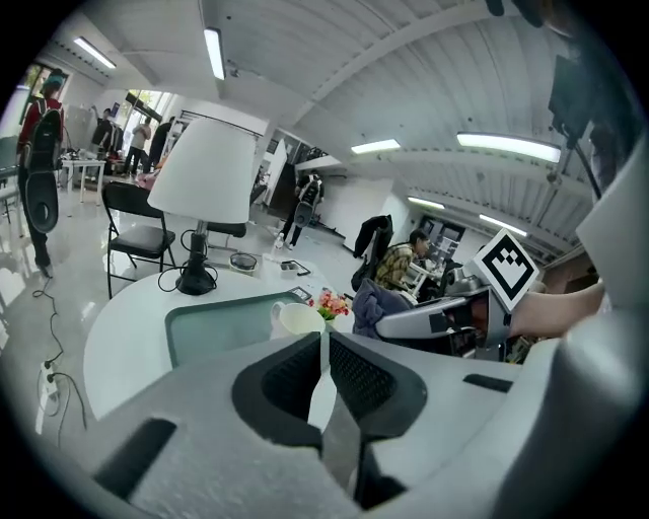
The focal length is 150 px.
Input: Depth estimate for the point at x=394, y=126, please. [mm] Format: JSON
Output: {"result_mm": 2033}
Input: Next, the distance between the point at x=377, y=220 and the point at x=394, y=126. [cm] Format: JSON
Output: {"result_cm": 214.0}
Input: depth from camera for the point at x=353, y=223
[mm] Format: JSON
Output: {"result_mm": 4976}
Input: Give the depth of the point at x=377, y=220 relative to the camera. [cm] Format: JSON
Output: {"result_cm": 142.0}
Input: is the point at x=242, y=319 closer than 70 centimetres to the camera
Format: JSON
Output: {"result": true}
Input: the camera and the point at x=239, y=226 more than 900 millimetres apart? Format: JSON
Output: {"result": true}
